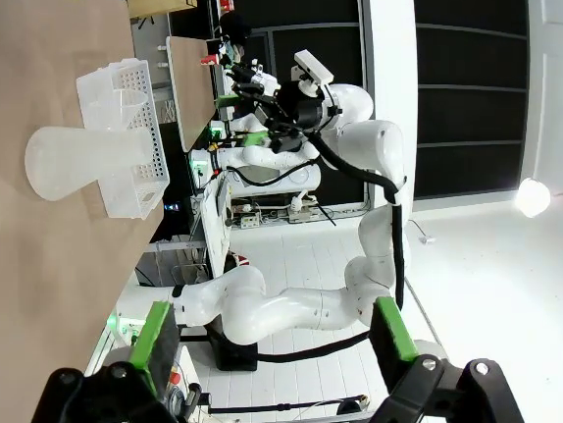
In camera coordinates, the point at column 181, row 72 has a depth of 1.73 m.
The depth of the point at column 440, row 184 is 5.12 m.
Straight-line distance, the point at column 357, row 21 to the point at column 181, row 72: 3.42 m.
Looking at the point at column 506, row 138 and the point at column 357, row 21, the camera sits closer to the point at column 357, row 21.
The point at column 465, row 7 appears at a camera distance of 3.93 m.
Between the point at column 335, row 248 and the point at column 139, row 7, the one that comes first in depth is the point at column 139, row 7.
A straight line from the point at column 335, row 248 to the point at column 440, row 184 would be 2.06 m long.
